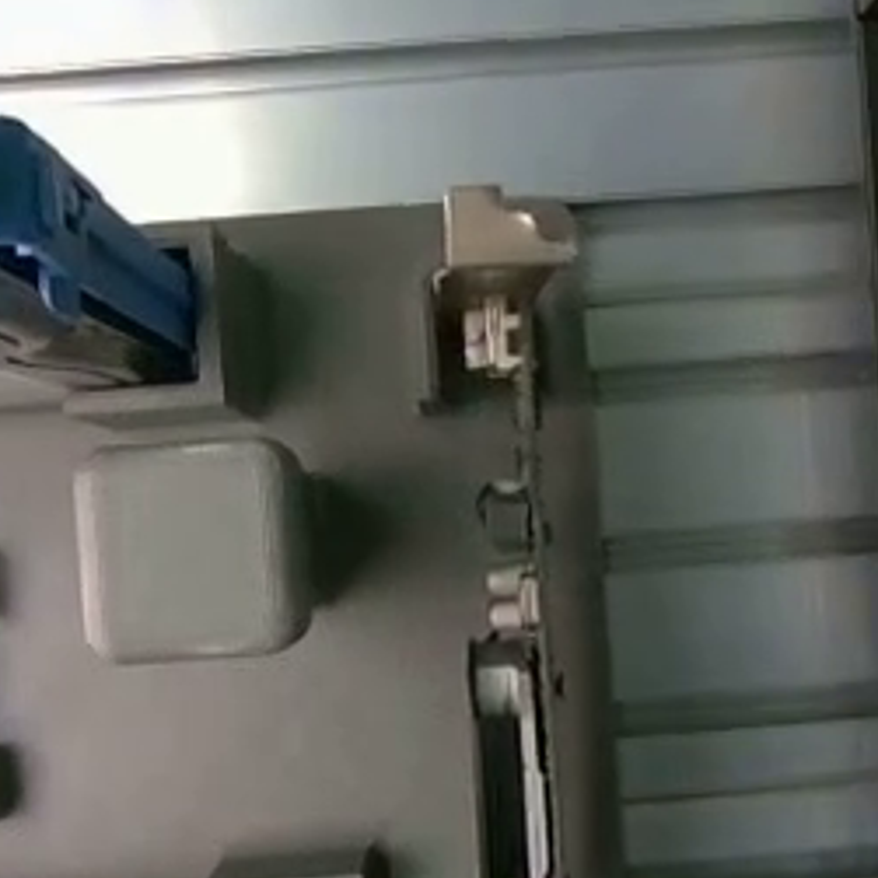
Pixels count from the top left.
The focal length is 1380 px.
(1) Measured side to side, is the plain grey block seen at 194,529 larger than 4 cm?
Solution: No
